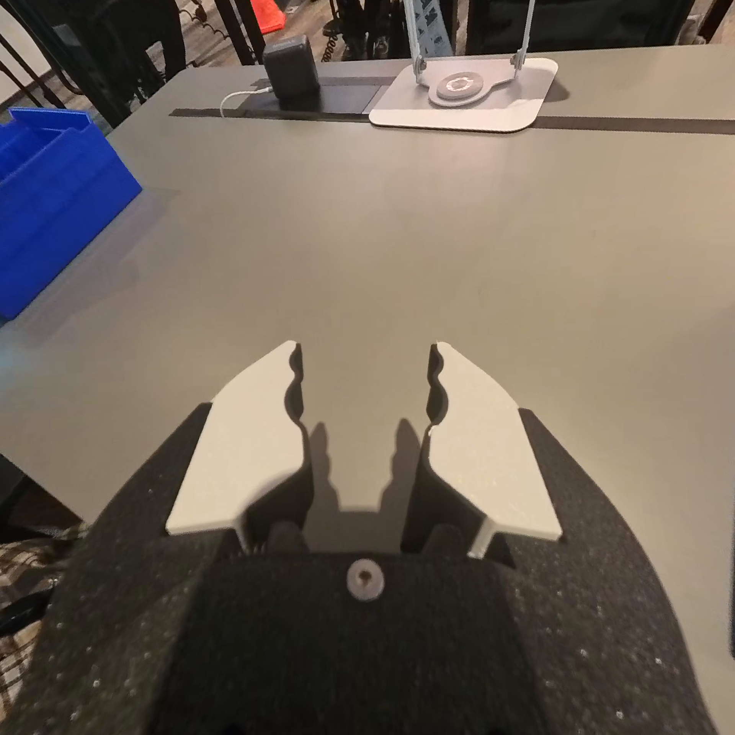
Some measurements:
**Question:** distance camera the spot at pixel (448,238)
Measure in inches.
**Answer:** 12.8

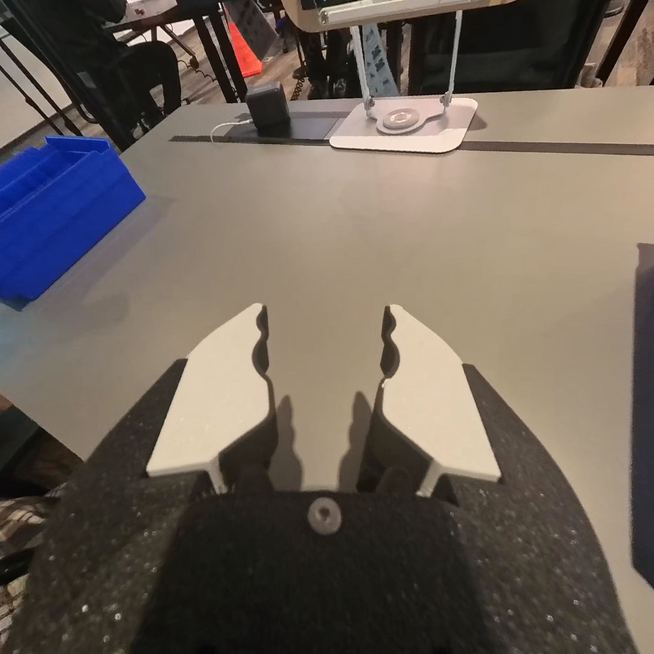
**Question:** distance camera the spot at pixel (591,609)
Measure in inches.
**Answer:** 1.7

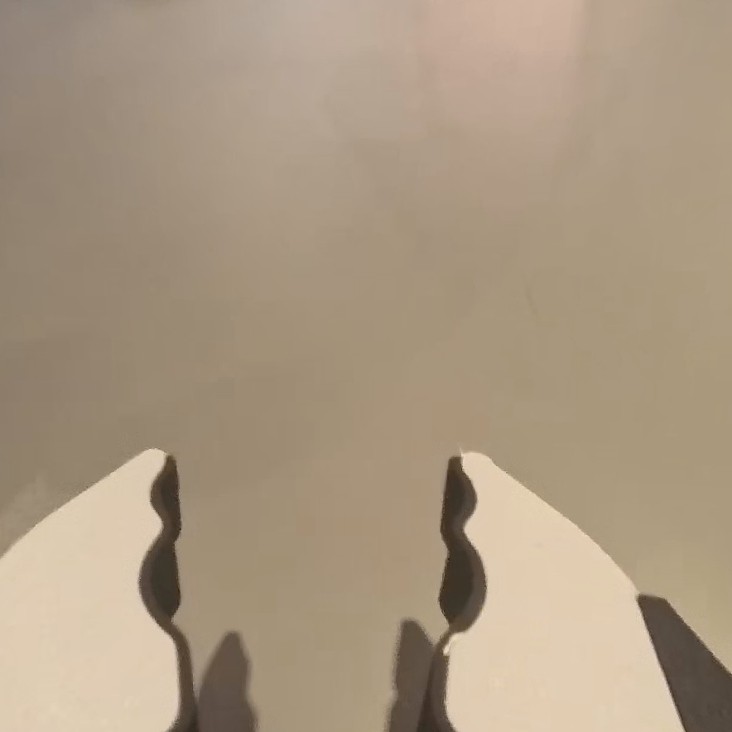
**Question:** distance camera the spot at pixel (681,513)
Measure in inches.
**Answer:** 9.4

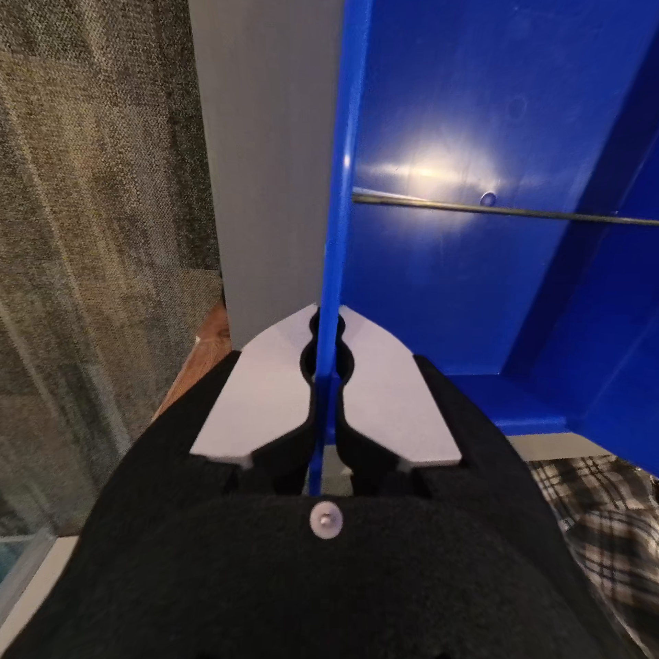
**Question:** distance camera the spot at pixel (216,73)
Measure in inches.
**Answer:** 4.9

